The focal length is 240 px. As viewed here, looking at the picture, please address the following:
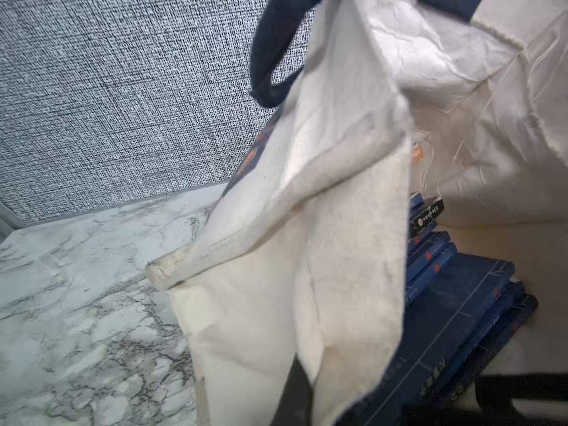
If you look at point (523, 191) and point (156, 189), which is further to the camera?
point (156, 189)

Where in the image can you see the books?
(459, 313)

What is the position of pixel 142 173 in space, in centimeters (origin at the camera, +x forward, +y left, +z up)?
(49.8, 27.3, 7.2)

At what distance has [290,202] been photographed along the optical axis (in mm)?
90

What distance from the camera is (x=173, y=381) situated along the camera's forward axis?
0.798ft

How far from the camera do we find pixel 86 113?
1.416 ft

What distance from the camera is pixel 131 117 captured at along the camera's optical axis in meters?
0.445

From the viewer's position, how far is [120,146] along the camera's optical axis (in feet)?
1.542

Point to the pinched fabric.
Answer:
(329, 220)

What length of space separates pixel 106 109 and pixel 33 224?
0.251 m

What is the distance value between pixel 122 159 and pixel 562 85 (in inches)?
22.86

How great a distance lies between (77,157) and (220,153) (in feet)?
0.804

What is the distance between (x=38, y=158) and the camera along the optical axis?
46.4 centimetres

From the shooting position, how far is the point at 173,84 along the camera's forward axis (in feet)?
1.390

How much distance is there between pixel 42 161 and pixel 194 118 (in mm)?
271

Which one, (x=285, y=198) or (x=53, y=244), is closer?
(x=285, y=198)

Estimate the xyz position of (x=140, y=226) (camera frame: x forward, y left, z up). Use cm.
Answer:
(42.7, 23.8, -2.2)

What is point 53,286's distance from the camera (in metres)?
0.363
